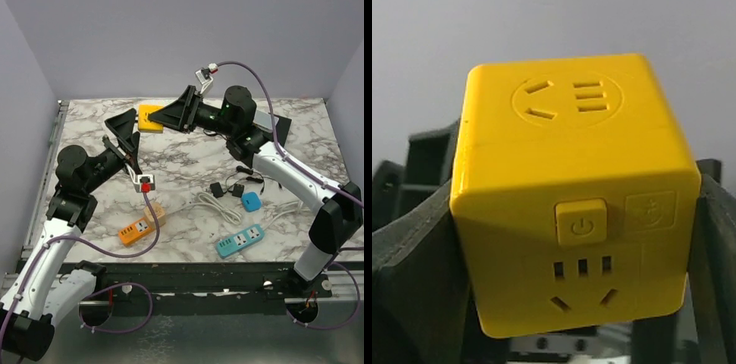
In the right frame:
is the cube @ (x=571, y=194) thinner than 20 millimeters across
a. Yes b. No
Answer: b. No
